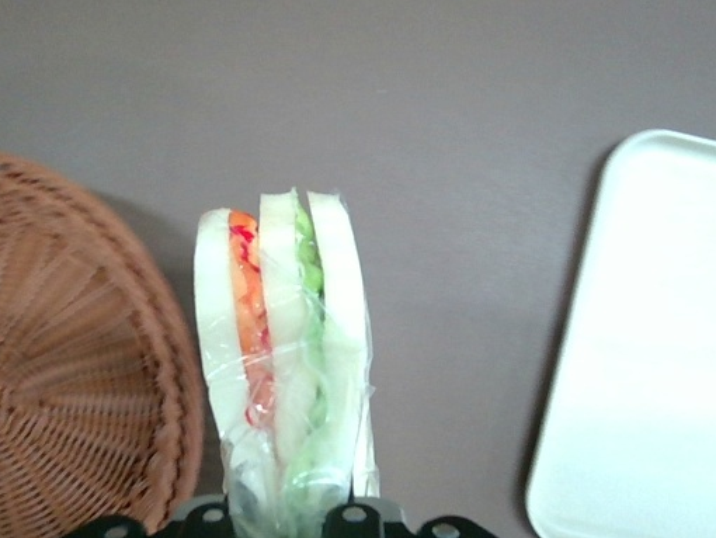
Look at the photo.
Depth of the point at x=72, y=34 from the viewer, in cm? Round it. The camera is 34 cm from the point at x=72, y=34.
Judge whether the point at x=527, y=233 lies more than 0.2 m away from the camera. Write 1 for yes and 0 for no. 1
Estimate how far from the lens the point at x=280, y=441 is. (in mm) The camera is 134 mm from the point at x=280, y=441.
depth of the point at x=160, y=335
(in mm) About 285 mm.
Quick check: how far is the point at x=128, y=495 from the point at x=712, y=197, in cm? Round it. Roughly 40 cm in a straight line.
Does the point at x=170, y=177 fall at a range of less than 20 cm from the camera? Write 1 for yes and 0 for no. 0
